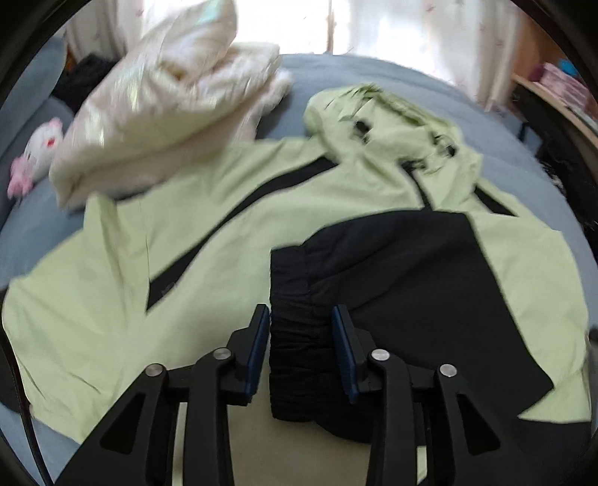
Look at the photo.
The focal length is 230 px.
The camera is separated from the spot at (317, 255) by 14.1 centimetres.
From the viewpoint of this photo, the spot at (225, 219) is 16.3 centimetres away.
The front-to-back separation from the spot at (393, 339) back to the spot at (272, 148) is 8.5 centimetres.
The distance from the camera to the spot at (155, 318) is 11.6 centimetres.
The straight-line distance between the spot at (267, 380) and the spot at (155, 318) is 7.7 centimetres.
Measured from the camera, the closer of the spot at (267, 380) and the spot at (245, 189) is the spot at (267, 380).
